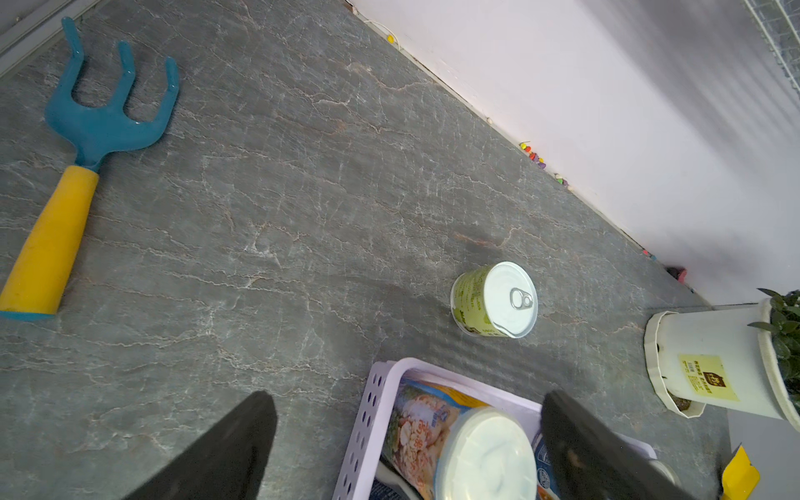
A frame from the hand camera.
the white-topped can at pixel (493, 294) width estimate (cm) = 9.5
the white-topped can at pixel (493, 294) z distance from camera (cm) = 29.0
